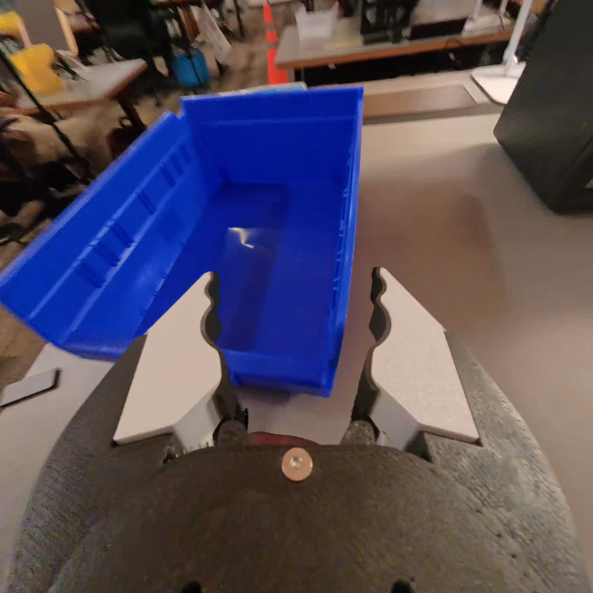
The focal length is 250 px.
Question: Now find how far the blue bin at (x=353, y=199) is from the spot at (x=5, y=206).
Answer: Approx. 231 cm

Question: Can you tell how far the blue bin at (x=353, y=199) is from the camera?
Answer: Approx. 17 cm

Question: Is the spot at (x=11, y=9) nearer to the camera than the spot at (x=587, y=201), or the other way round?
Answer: The spot at (x=587, y=201)

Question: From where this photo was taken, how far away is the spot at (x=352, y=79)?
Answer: Approx. 141 cm

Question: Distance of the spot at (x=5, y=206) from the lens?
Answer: Approx. 151 cm

